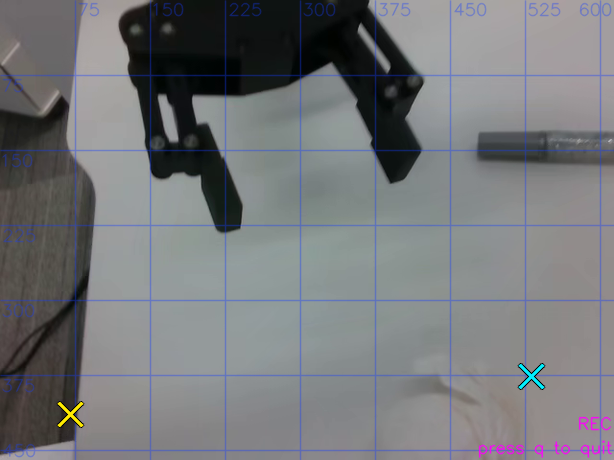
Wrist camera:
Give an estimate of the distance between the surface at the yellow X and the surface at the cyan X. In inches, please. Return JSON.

{"answer_in": 43.8}

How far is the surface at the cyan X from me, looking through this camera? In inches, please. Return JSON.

{"answer_in": 9.6}

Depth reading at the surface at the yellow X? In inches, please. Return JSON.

{"answer_in": 45.4}

